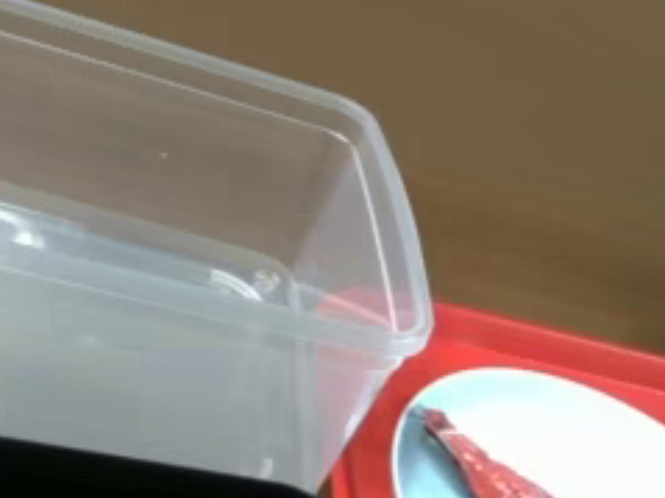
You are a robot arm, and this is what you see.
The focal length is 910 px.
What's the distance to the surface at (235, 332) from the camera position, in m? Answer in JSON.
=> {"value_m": 0.260}
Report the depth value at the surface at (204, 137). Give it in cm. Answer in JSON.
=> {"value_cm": 41.1}
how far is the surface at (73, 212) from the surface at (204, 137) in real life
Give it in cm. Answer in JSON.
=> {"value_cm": 7.5}
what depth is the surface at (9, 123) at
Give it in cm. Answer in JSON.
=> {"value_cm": 40.2}
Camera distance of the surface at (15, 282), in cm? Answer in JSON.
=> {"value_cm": 24.3}
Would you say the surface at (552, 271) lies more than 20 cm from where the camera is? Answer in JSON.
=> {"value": true}
